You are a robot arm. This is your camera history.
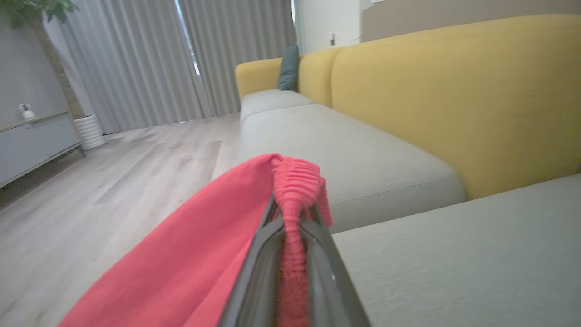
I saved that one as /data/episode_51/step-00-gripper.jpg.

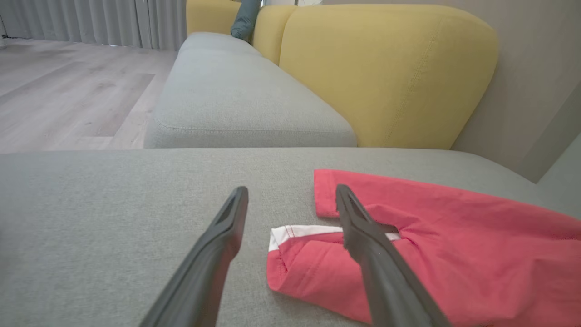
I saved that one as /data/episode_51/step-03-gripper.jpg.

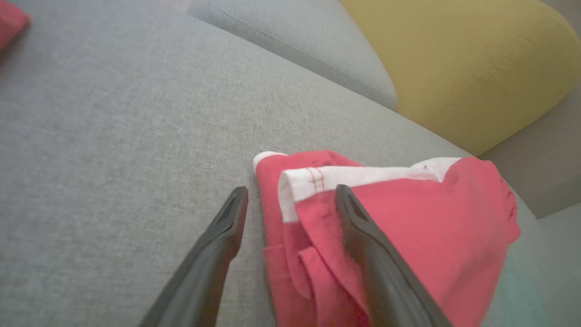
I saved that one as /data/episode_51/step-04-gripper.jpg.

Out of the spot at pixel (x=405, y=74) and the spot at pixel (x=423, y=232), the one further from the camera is the spot at pixel (x=405, y=74).
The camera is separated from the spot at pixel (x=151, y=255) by 10 centimetres.
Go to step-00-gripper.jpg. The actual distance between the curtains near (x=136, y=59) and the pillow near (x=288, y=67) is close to 234 centimetres.
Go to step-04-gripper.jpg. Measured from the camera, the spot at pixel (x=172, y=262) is 10 centimetres away.
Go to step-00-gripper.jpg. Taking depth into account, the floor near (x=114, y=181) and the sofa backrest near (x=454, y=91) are 206 centimetres apart.
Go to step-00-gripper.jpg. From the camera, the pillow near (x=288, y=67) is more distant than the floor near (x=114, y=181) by 57 centimetres.
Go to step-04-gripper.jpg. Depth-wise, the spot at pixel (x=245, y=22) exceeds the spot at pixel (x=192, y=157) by 29 centimetres.
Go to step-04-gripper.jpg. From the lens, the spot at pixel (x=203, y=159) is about 14 centimetres away.
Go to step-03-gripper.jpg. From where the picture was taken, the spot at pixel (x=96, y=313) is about 14 centimetres away.
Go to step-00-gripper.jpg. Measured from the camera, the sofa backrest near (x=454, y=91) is 59 centimetres away.
